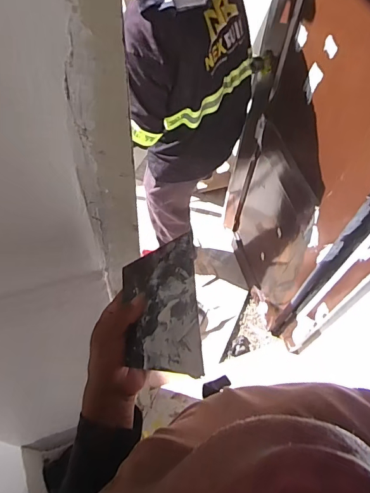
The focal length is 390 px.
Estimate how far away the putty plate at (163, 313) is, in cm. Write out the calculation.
Edges: (189, 230), (200, 377)
Physical size ≈ 16.2 cm
Size in pixels = √((200 - 189)² + (377 - 230)²) = 147 px
Depth = focal length × physical size / size in pixels = 390 × 16.2 / 147 = 43.0 cm
